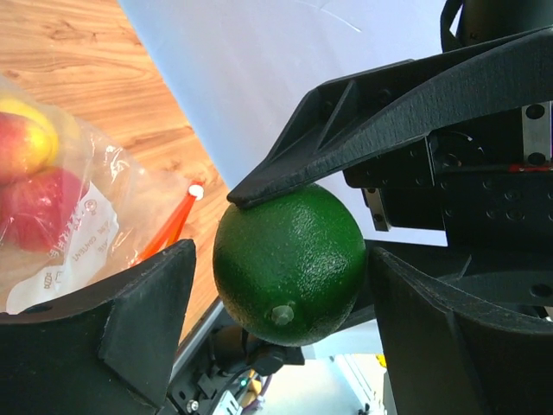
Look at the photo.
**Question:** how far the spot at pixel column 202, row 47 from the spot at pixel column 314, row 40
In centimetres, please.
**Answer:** 21.4 centimeters

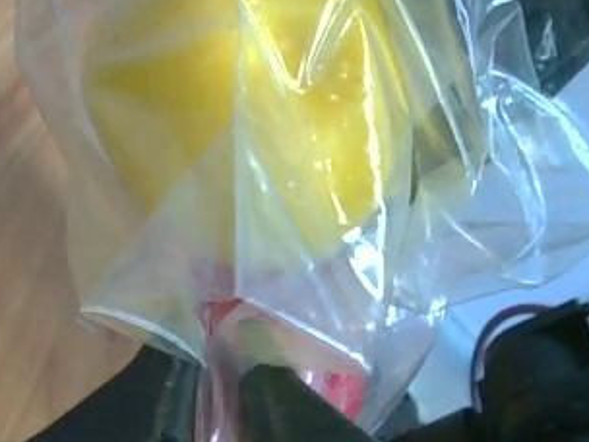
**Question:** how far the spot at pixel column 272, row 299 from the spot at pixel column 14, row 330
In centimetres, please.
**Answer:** 17.6 centimeters

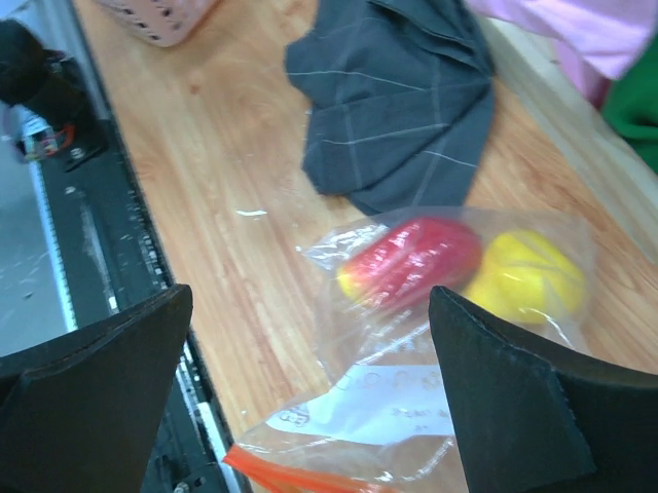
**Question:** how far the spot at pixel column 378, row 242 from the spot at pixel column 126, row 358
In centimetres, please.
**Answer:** 24.3 centimeters

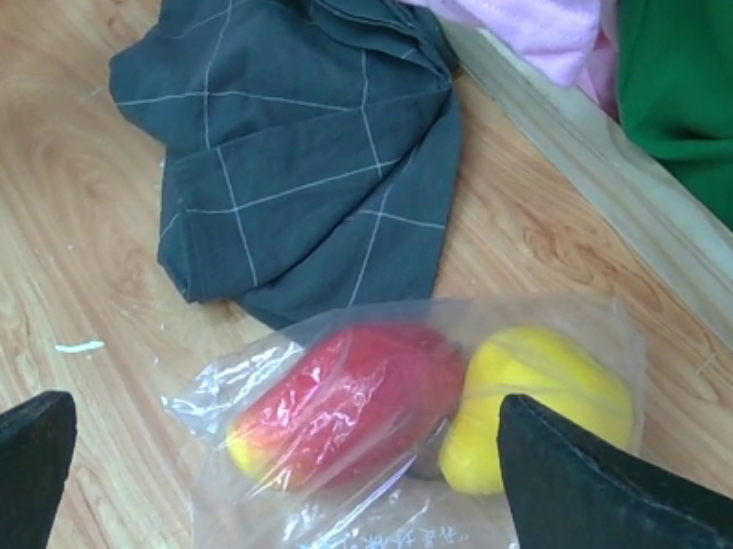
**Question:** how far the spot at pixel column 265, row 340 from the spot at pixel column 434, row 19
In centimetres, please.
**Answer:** 22.2 centimeters

